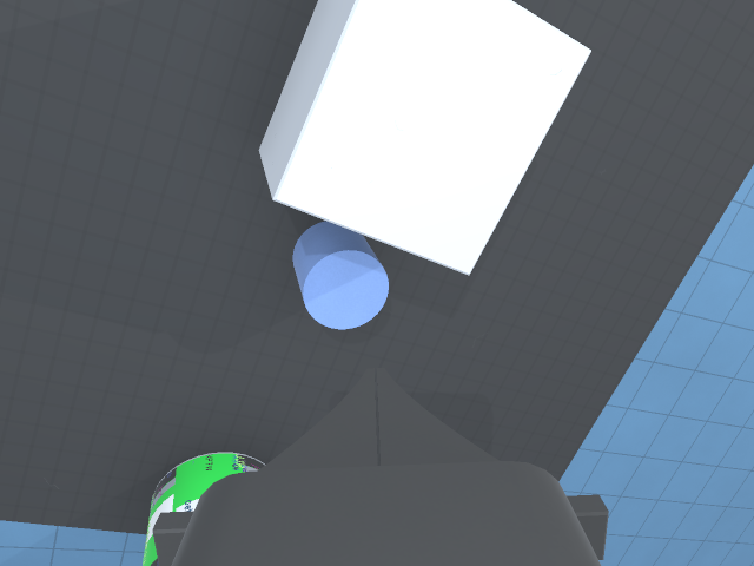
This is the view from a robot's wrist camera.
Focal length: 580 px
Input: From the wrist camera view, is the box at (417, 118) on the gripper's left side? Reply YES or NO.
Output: NO
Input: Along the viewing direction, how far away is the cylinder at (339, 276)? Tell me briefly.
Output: 23.0 cm.
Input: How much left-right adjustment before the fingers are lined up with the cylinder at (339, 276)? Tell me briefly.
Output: Best guess: 1.3 cm to the left.
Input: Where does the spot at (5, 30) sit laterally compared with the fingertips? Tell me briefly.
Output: About 12.8 cm to the left.
